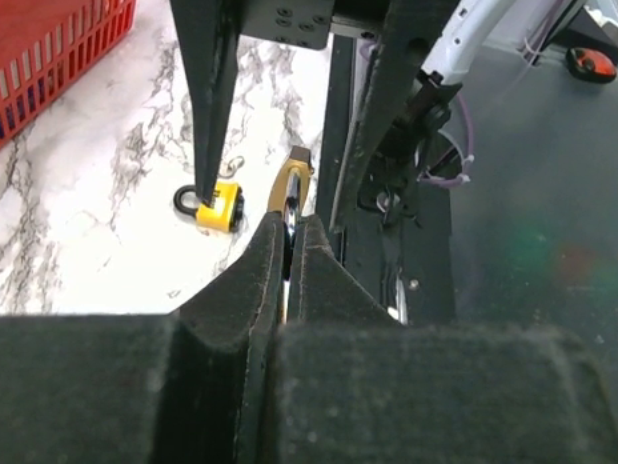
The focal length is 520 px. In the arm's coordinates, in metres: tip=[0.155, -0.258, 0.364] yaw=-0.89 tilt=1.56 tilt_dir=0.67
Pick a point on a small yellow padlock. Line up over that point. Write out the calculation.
Small yellow padlock: at (223, 214)
Spot straight below the gripper: (208, 454)
Error right in the image ≈ -0.013 m, after correcting for the viewing angle (in raw pixels, the point is right of the landing spot)
Error up in the image ≈ 0.202 m
Image right, in the arm's axes = (cos(yaw), sin(yaw)) = (cos(-0.89), sin(-0.89)) = (0.629, -0.777)
Image up, in the arm's axes = (-sin(yaw), cos(yaw)) = (0.777, 0.629)
Move = error right * image right + error up * image up = -0.013 * (0.629, -0.777) + 0.202 * (0.777, 0.629) = (0.149, 0.137) m
Target = tip + move = (0.155, -0.258) + (0.149, 0.137) = (0.304, -0.121) m
Length of the move = sqrt(0.149^2 + 0.137^2) = 0.202 m
Lined up before moving (within 0.02 m)? 0.202 >= 0.02, so no
